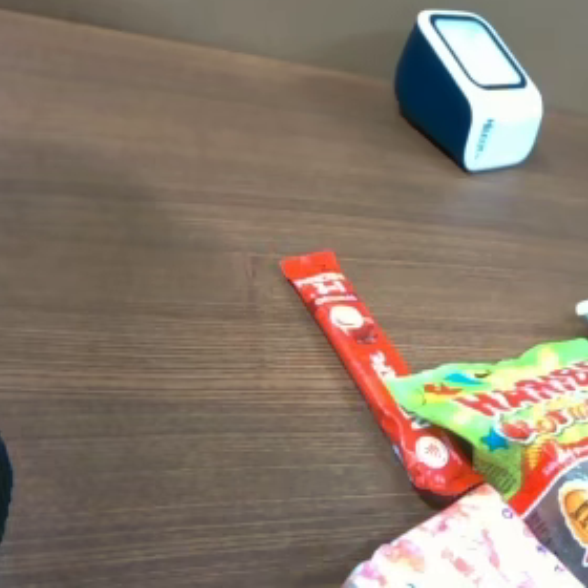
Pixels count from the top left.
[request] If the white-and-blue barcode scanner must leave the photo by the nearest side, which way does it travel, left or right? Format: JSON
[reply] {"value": "right"}
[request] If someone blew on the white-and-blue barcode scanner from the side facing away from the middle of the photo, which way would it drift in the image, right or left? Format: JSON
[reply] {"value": "left"}
